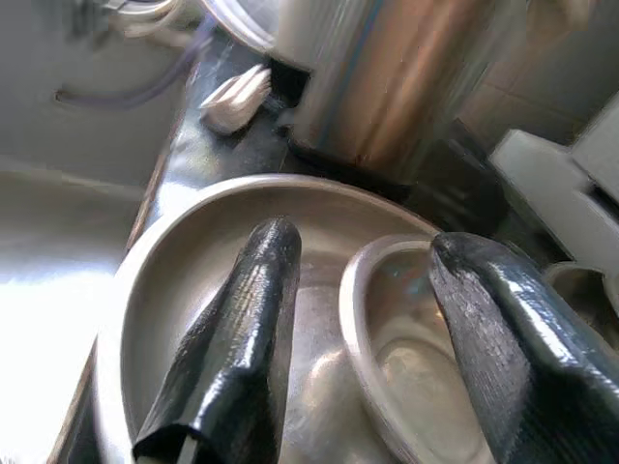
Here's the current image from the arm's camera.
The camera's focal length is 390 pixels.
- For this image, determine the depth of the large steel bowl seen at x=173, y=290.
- Roughly 15.5 cm.
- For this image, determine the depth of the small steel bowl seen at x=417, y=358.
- Roughly 18.0 cm.
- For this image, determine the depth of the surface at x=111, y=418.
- Roughly 9.7 cm.
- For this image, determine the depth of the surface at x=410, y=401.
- Roughly 15.9 cm.
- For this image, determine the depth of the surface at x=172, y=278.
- Roughly 15.7 cm.
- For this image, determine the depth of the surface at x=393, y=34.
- Roughly 24.7 cm.
